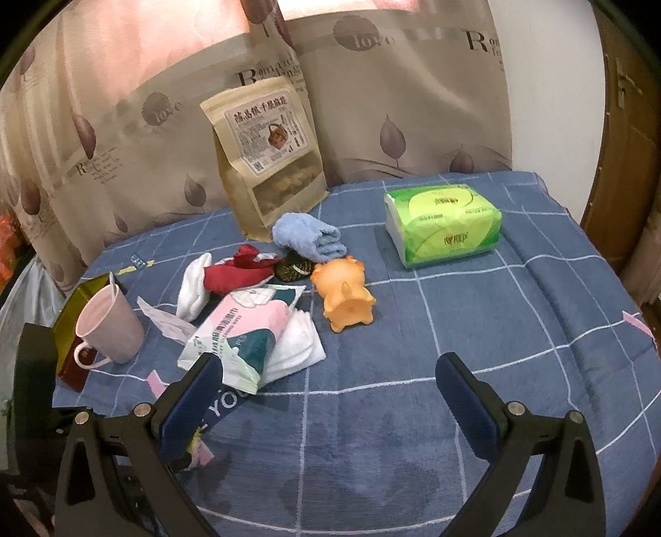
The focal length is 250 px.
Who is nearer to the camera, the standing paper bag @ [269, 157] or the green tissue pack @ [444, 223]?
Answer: The green tissue pack
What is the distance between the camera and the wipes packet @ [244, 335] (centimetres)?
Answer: 19.8 centimetres
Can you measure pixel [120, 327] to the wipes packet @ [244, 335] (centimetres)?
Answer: 20.7 centimetres
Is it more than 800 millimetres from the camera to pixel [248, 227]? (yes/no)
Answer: No
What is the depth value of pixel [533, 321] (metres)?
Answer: 0.205 metres
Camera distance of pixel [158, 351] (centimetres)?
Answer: 26.8 centimetres
